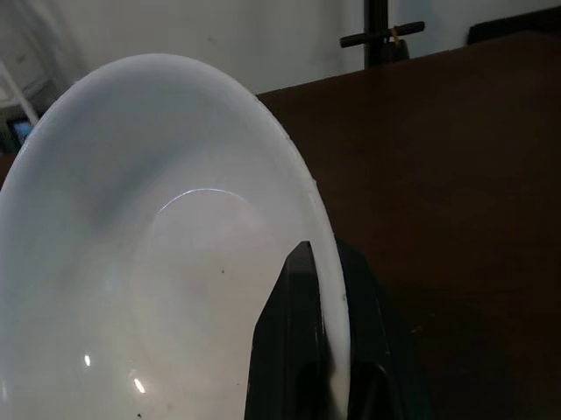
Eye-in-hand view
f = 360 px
In this photo, of the surface at x=385, y=23 and the surface at x=210, y=114, the more distant one is the surface at x=385, y=23.
Between the surface at x=286, y=305 and the surface at x=123, y=256, the one lying at greater depth is the surface at x=123, y=256.
The straight-line distance between the surface at x=99, y=207 and the surface at x=187, y=171 is 2 inches.
